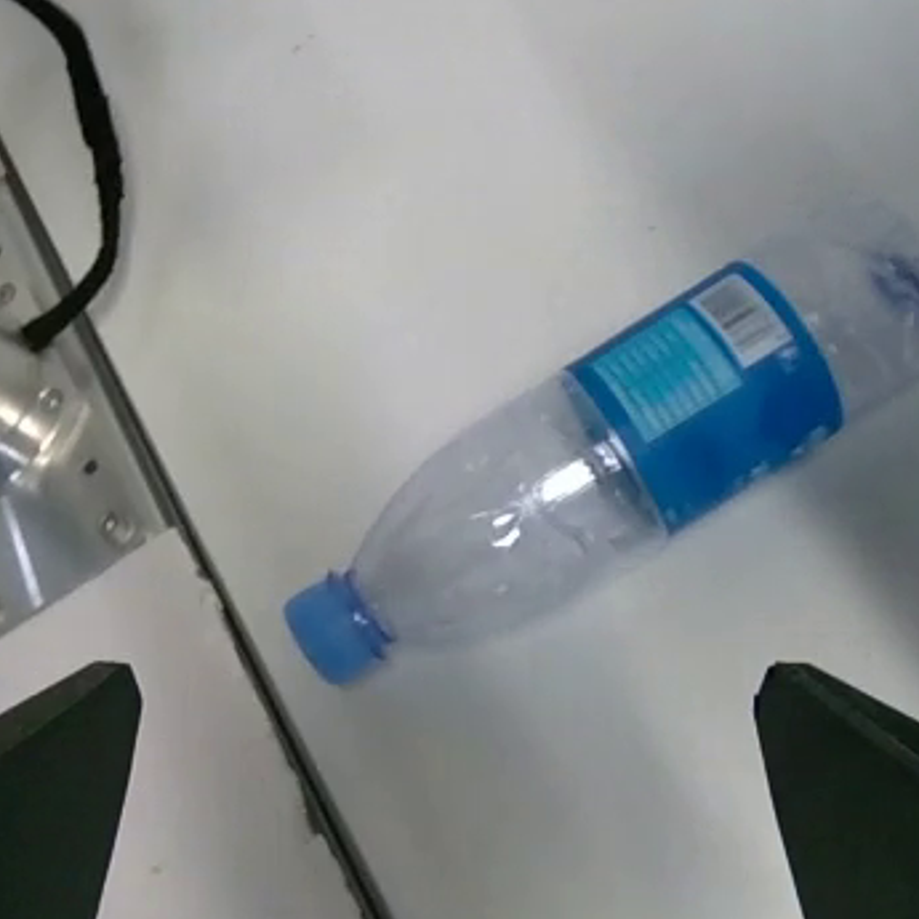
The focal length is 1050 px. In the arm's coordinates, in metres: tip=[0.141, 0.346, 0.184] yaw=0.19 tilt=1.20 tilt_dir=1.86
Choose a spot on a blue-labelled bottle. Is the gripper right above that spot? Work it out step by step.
Blue-labelled bottle: pixel (803, 336)
Spot straight below the gripper: (608, 805)
Error right in the picture ~ 0.071 m
Error up in the picture ~ 0.124 m
Picture right, in the arm's axes = (cos(yaw), sin(yaw)) = (cos(0.19), sin(0.19)) = (0.982, 0.189)
Picture up, in the arm's axes = (-sin(yaw), cos(yaw)) = (-0.189, 0.982)
Move = error right * picture right + error up * picture up = 0.071 * (0.982, 0.189) + 0.124 * (-0.189, 0.982) = (0.046, 0.135) m
Goal = tip + move = (0.141, 0.346) + (0.046, 0.135) = (0.187, 0.481) m
Length of the move = sqrt(0.046**2 + 0.135**2) = 0.143 m
Lined up (within 0.02 m)? 0.143 >= 0.02, so no
